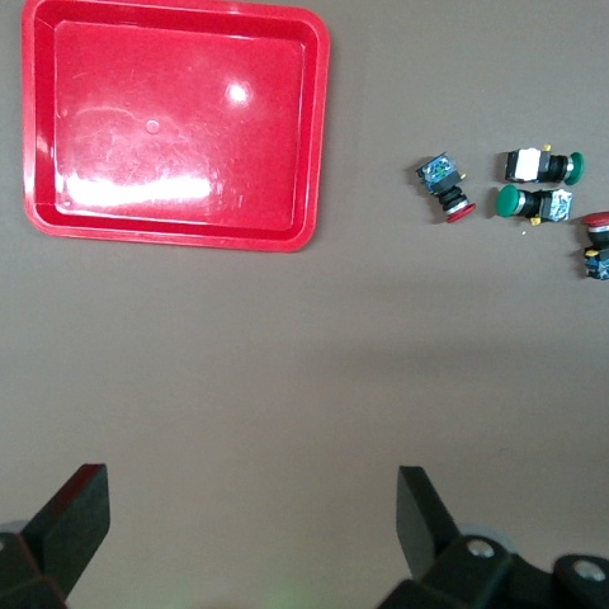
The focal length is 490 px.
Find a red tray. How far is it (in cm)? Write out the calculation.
Pixel: (174, 113)
Edge pixels: (23, 110), (322, 131)
Size in the image = √((322 - 23)² + (131 - 110)²) = 300 px
True size ≈ 33.2 cm
Distance from the camera = focal length · true size / size in the image = 490 · 33.2 / 300 = 54.2 cm
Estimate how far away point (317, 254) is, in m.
0.605
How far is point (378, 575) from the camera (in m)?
0.685
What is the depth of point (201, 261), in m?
0.601
